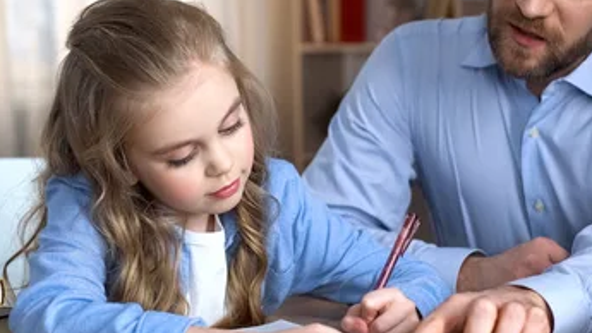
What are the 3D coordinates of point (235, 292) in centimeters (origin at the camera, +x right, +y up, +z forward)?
(-7, -14, 144)

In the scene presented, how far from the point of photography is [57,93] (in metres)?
1.45

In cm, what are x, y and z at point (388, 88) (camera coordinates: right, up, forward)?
(15, 12, 206)

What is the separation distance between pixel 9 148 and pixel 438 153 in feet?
6.20

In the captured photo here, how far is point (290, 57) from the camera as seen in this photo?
5.17 m

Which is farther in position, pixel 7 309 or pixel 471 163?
pixel 471 163

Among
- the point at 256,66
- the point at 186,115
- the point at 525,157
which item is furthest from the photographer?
the point at 256,66

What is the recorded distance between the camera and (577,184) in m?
1.93

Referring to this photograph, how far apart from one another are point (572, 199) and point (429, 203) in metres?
0.26

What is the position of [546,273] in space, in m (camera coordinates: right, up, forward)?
(0.27, -0.12, 1.40)

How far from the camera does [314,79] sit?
16.5 ft

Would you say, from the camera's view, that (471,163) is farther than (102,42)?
Yes

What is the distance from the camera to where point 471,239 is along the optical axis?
205 centimetres

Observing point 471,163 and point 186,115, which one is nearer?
point 186,115

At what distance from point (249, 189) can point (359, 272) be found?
0.58 ft

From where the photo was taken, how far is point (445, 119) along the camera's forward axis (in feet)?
6.61

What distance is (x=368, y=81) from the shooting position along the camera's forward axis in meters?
2.08

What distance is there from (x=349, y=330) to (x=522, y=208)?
785mm

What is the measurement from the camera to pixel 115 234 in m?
1.34

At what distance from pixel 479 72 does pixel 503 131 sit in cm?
10

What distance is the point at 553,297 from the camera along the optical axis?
1.30 metres

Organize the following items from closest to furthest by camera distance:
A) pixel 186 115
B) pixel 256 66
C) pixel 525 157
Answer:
1. pixel 186 115
2. pixel 525 157
3. pixel 256 66

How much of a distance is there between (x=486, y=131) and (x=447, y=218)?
6.8 inches
